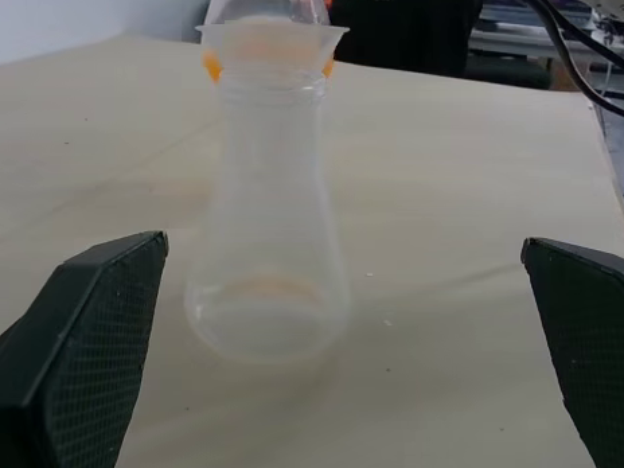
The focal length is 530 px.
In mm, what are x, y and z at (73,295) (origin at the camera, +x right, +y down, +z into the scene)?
(-31, 8, 68)

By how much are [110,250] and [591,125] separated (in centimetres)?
64.9

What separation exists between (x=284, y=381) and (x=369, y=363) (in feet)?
0.13

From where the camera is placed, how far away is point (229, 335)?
246 mm

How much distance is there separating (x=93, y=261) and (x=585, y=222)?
1.268 ft

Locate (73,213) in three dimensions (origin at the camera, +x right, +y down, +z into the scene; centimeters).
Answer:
(-15.9, -1.4, 35.0)

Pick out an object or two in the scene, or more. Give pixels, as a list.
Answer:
- bottle [268, 244]

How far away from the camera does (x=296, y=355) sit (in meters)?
0.24

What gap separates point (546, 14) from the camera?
261 millimetres

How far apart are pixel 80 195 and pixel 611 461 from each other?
0.37 m

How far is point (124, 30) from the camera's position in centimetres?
80.9

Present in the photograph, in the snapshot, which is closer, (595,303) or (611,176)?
(595,303)

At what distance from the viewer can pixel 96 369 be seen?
6.9 cm

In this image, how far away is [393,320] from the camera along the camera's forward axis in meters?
0.26

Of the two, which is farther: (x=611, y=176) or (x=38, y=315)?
(x=611, y=176)

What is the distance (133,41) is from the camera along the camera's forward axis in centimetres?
83.8

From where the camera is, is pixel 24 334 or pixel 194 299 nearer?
pixel 24 334

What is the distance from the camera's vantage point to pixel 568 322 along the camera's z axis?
87 mm
